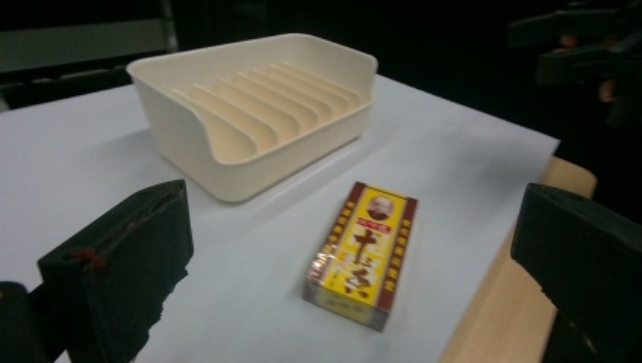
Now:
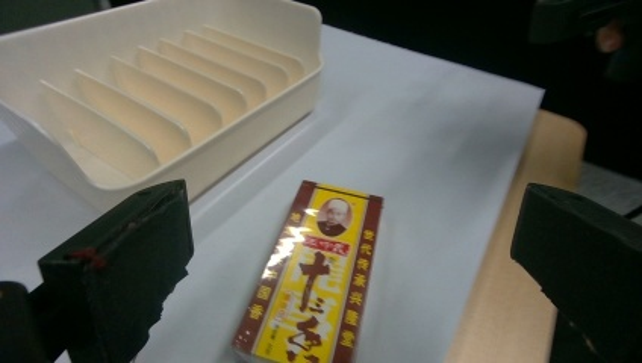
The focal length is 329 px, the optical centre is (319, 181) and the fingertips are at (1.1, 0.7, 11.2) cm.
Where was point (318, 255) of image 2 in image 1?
[367, 231]
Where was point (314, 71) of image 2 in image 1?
[367, 104]
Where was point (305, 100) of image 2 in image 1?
[358, 125]
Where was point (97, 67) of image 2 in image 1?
[208, 83]
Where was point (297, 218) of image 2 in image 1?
[352, 205]
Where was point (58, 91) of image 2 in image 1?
[185, 96]
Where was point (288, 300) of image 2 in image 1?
[345, 256]
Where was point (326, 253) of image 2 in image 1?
[373, 230]
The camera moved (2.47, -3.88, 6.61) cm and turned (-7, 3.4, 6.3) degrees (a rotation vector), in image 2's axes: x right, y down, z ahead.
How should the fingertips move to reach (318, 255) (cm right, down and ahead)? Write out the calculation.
Same point in image 1: (367, 231)
Lens distortion: small
With the camera's turn undone = (367, 231) rotated by (7, -3.4, -6.3) degrees = (350, 186)
Disparity in y = 186 − 255 = -69 px
Pixels from centre = 186 − 181 = 5 px
Depth = (focal length × move down − pixels from centre × move ahead) / disparity = (329 × (-3.88) − 5 × 6.61) / (-69) = (-1276.52 − 33.05) / (-69) = -1309.57 / (-69) = 19.0 cm
Right of the camera = (x − centre x) × depth / focal length = (318 − 319) × 19.0 / 329 = -0.1 cm
Down from the camera = (y − centre y) × depth / focal length = (255 − 181) × 19.0 / 329 = 4.3 cm
Offset = (right, down, depth) − fingertips = (-0.1, 4.3, 19.0) − (1.1, 0.7, 11.2) = (-1.2, 3.6, 7.8) cm
Between the fingers? no
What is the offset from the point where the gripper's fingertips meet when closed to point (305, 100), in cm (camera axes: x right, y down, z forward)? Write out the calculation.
Same point in image 1: (358, 125)
Lens distortion: small
With the camera's turn undone = (358, 125) rotated by (7, -3.4, -6.3) degrees = (330, 80)
Disparity in x = 330 − 305 = 25 px
Pixels from centre = 330 − 319 = 11 px
Depth = (focal length × move right − pixels from centre × move ahead) / disparity = (329 × 2.47 − 11 × 6.61) / 25 = (812.63 − 72.71) / 25 = 739.92 / 25 = 29.6 cm
Right of the camera = (x − centre x) × depth / focal length = (305 − 319) × 29.6 / 329 = -1.3 cm
Down from the camera = (y − centre y) × depth / focal length = (100 − 181) × 29.6 / 329 = -7.3 cm
Offset = (right, down, depth) − fingertips = (-1.3, -7.3, 29.6) − (1.1, 0.7, 11.2) = (-2.4, -8.0, 18.4) cm
Between the fingers? no
